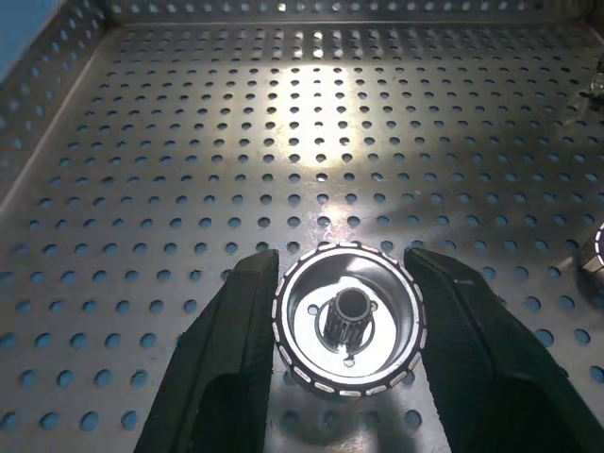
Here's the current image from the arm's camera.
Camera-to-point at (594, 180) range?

roughly 19.6 cm

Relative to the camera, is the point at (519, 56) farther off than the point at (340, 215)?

yes

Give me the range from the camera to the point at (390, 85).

roughly 24.4 cm

